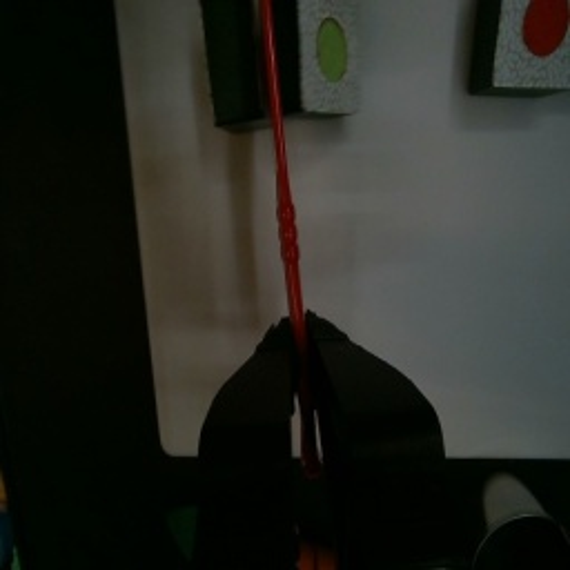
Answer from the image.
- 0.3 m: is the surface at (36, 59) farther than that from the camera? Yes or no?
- No
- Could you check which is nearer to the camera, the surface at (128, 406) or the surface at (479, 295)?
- The surface at (479, 295)
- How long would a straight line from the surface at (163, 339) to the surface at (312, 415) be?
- 0.115 m
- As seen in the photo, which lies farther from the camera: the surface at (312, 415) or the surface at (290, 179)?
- The surface at (290, 179)
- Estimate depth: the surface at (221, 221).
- 0.183 m
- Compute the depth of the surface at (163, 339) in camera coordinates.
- 0.198 m
